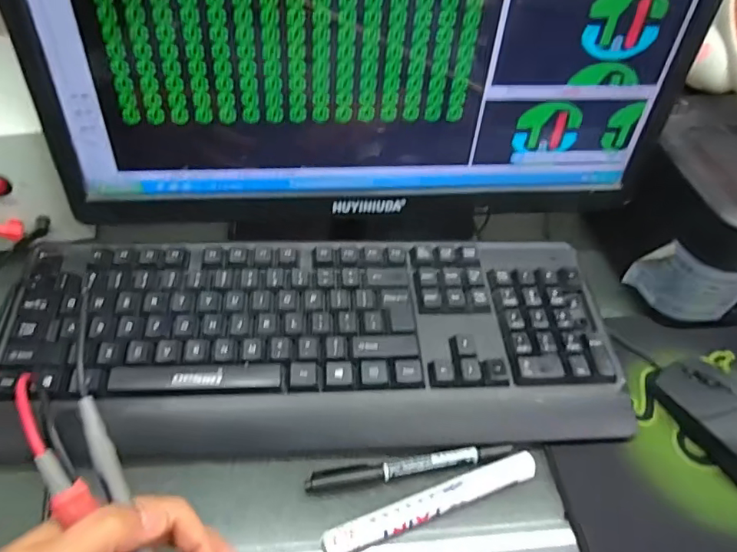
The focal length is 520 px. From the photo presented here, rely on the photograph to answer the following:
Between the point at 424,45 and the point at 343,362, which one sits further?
the point at 343,362

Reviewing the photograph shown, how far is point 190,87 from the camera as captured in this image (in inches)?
12.83

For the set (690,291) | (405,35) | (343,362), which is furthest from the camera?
(690,291)

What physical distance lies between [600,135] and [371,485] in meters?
0.299

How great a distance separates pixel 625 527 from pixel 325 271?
26.0cm

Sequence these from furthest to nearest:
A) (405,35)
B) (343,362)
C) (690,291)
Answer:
(690,291) → (343,362) → (405,35)

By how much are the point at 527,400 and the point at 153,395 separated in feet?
0.825

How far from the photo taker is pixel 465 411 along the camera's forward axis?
364 mm

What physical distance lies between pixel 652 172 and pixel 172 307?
0.388 meters

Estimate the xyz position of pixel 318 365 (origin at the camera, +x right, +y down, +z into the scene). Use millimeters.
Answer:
(-34, 61, 360)

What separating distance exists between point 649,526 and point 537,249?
20.6cm

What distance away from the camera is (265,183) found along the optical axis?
1.253ft

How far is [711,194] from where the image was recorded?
0.385 m

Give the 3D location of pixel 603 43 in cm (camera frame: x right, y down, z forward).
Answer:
(15.5, -15.4, 34.2)

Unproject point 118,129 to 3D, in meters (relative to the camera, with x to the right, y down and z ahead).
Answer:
(-0.236, -0.138, 0.474)

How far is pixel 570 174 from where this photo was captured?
0.414 meters

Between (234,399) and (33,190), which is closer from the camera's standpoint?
(234,399)

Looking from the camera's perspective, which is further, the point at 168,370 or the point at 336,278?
the point at 336,278

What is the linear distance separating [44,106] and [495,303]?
342 mm

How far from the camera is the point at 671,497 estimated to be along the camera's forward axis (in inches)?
14.25

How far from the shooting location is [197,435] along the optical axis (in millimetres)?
334

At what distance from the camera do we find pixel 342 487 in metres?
0.340

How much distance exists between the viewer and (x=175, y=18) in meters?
0.298
